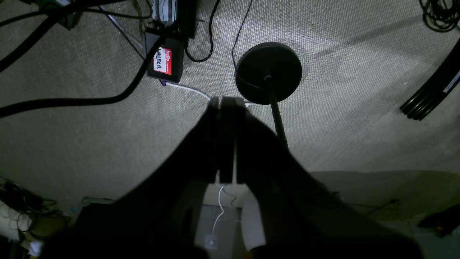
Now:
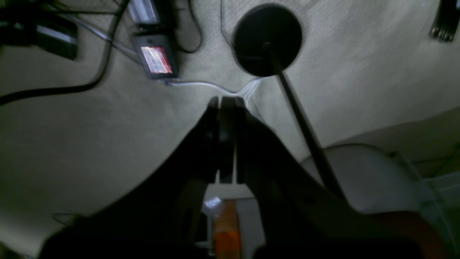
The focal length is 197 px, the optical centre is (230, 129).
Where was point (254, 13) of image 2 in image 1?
[265, 48]
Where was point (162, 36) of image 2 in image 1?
[175, 41]
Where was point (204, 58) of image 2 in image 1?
[207, 70]
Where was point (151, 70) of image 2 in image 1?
[154, 68]
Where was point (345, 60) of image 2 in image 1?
[327, 109]
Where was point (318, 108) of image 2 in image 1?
[292, 142]
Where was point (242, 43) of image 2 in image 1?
[246, 70]
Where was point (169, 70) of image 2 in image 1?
[170, 72]
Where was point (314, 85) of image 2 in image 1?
[295, 122]
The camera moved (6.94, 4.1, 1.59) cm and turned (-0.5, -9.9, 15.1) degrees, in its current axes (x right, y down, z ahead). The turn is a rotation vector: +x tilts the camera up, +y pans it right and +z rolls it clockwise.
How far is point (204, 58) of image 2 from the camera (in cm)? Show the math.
Same point in image 1: (207, 70)
Lens distortion: small
Without the rotation = (207, 70) rotated by (0.5, 9.9, -15.1) degrees = (226, 72)
Disparity in x = 226 − 204 = 22 px
Pixels from centre = 226 − 230 = -4 px
Depth = (focal length × move right − pixels from centre × move ahead) / disparity = (197 × 6.94 − (-4) × 1.59) / 22 = (1367.18 − (-6.36)) / 22 = 1373.54 / 22 = 62.4 cm
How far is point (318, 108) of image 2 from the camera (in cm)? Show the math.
Same point in image 1: (292, 142)
Lens distortion: small
Without the rotation = (292, 142) rotated by (0.5, 9.9, -15.1) degrees = (333, 119)
Disparity in x = 333 − 318 = 15 px
Pixels from centre = 333 − 230 = 103 px
Depth = (focal length × move right − pixels from centre × move ahead) / disparity = (197 × 6.94 − 103 × 1.59) / 15 = (1367.18 − 163.77) / 15 = 1203.41 / 15 = 80.2 cm
